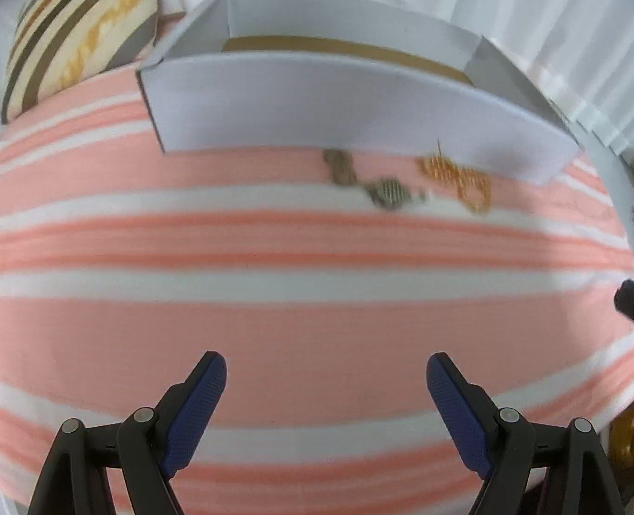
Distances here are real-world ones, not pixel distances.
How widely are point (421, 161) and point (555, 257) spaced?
0.20 metres

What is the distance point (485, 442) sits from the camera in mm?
55

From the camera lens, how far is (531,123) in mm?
213

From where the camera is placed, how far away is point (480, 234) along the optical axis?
0.25 metres

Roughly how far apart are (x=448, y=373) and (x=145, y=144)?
1.040 feet

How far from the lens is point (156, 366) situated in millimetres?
163

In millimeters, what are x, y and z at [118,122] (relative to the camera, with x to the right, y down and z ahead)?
(-238, -167, 257)

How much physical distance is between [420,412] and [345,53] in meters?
0.48

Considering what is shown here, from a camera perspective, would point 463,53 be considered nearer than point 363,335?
No

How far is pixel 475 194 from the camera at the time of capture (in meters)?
0.27

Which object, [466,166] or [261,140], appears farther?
[466,166]

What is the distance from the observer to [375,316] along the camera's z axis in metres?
0.20

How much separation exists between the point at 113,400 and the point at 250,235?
0.535 ft

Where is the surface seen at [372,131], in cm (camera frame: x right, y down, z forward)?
(5.0, -11.8, 24.6)

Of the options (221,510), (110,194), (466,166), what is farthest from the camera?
(466,166)

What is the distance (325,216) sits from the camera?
0.756 ft

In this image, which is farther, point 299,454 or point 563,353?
point 563,353

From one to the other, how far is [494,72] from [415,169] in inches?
12.71

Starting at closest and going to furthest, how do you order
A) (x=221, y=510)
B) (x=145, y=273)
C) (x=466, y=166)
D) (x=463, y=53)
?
(x=221, y=510), (x=145, y=273), (x=466, y=166), (x=463, y=53)

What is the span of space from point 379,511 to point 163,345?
0.622 feet

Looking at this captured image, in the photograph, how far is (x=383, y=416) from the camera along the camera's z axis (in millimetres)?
168

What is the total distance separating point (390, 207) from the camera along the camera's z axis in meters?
0.24

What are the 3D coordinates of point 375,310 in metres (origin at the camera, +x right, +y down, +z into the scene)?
(0.042, 0.038, 0.202)
